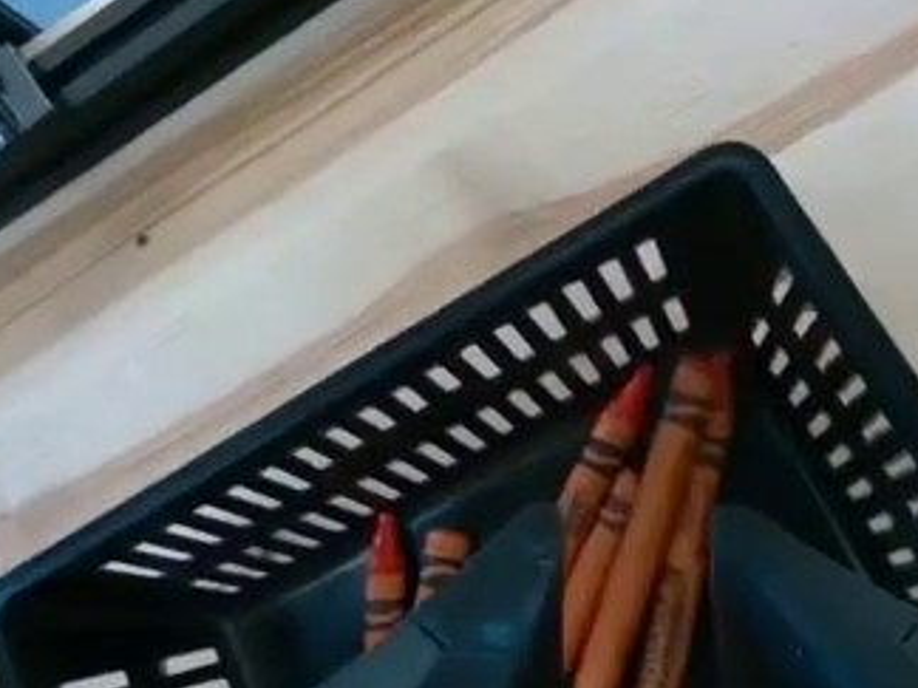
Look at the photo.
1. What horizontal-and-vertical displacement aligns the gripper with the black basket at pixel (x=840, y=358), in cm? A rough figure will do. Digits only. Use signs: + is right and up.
[+3, +1]
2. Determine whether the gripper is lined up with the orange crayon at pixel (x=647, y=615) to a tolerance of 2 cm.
Nope
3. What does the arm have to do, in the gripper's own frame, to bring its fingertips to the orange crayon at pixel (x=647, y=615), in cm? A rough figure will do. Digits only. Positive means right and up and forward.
[+1, -4, +5]
